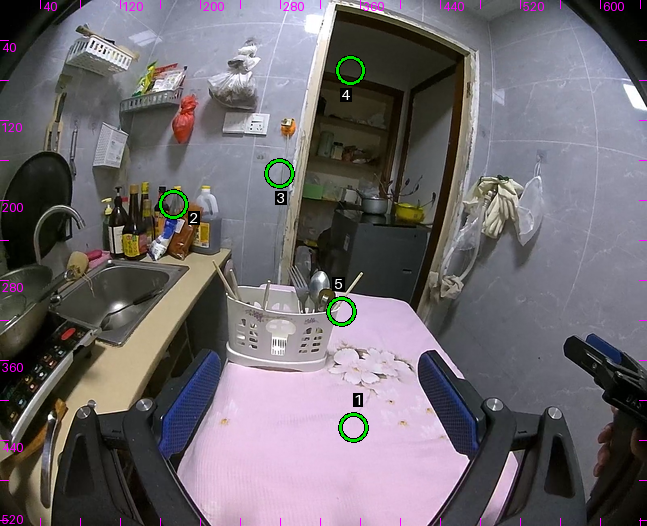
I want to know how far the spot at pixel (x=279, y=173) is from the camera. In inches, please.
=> 34in
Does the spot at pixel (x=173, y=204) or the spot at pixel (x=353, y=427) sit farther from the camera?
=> The spot at pixel (x=173, y=204)
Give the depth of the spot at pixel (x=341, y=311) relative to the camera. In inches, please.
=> 26in
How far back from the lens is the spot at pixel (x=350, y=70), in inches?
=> 63in
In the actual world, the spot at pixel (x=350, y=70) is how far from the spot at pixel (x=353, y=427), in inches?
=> 97in
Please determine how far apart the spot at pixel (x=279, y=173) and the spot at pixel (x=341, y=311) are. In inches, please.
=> 22in
